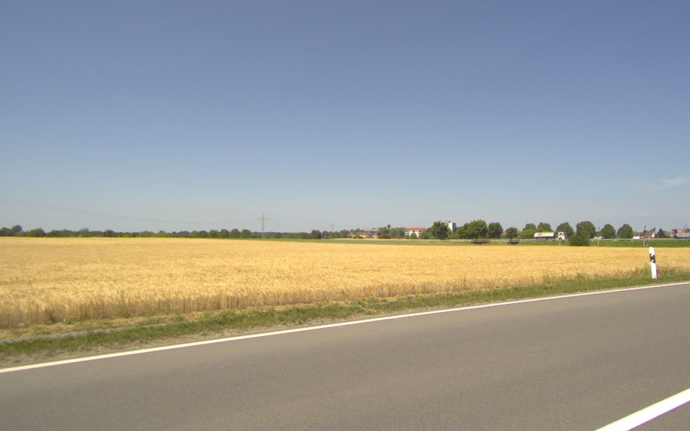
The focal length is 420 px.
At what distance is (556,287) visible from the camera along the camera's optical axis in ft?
33.3

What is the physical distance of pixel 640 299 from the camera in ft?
27.2

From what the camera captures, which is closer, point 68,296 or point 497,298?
point 497,298

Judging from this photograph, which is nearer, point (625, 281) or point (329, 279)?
point (625, 281)

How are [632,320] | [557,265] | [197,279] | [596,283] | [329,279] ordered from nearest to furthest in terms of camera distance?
1. [632,320]
2. [596,283]
3. [197,279]
4. [329,279]
5. [557,265]

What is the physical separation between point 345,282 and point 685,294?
10.1 metres

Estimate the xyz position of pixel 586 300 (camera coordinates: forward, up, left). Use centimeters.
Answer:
(824, -163, -485)

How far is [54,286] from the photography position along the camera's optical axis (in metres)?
12.5

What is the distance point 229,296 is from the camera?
13.7 meters

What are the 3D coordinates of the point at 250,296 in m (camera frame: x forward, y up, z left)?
(13.90, -2.54, 3.07)

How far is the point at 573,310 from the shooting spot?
723cm

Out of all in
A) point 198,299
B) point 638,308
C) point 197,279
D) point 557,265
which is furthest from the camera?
point 557,265

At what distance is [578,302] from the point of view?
8011 millimetres

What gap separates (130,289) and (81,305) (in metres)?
1.20

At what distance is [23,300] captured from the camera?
10838 mm

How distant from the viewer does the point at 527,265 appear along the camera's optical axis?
22621 millimetres

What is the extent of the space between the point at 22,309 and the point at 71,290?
1.27 metres

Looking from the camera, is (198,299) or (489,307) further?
(198,299)

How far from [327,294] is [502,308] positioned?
8494 mm

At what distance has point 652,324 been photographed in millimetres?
6112

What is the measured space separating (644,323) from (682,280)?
6990mm

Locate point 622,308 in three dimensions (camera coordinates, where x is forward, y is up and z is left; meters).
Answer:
(7.35, -1.61, -4.99)

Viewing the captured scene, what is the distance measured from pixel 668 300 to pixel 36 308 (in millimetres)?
14455
